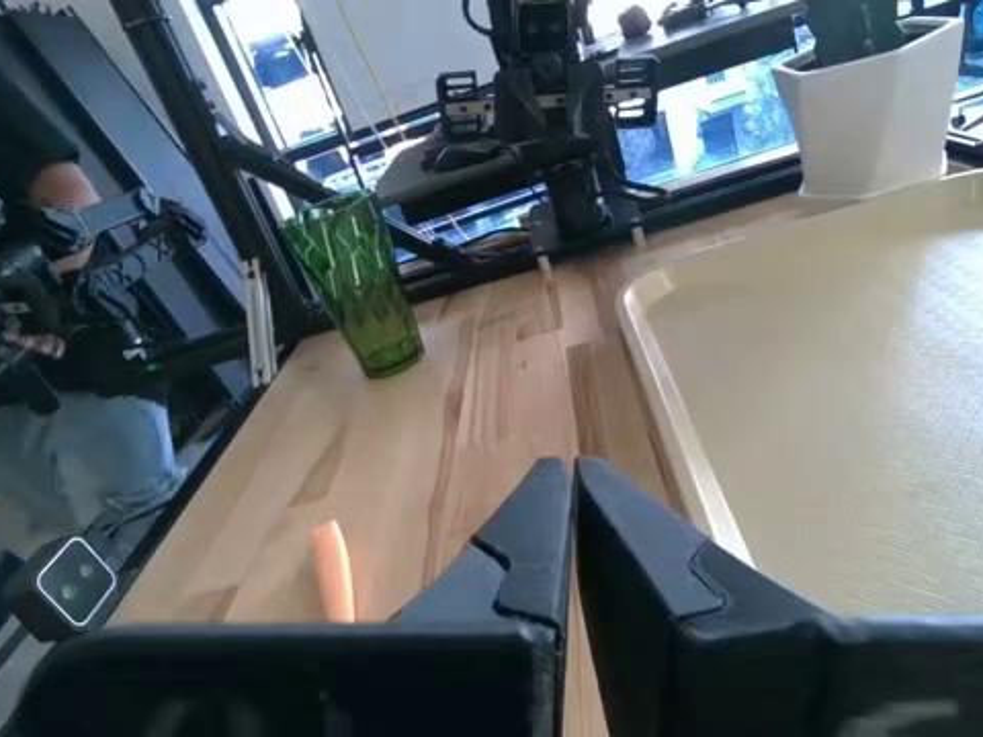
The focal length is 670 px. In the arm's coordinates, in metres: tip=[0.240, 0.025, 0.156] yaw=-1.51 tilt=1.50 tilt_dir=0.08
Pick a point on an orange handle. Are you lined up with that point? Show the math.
Orange handle: pixel (328, 541)
Where the gripper would land if it went straight down: below the image
Error right in the image: about -0.175 m
Error up in the image: about 0.234 m
Image right, in the arm's axes = (cos(yaw), sin(yaw)) = (cos(-1.51), sin(-1.51)) = (0.061, -0.998)
Image up, in the arm's axes = (-sin(yaw), cos(yaw)) = (0.998, 0.061)
Move = error right * image right + error up * image up = -0.175 * (0.061, -0.998) + 0.234 * (0.998, 0.061) = (0.223, 0.189) m
Target = tip + move = (0.240, 0.025) + (0.223, 0.189) = (0.463, 0.214) m
Distance to move = sqrt(0.223^2 + 0.189^2) = 0.292 m
Lined up (within 0.02 m)? 0.292 >= 0.02, so no
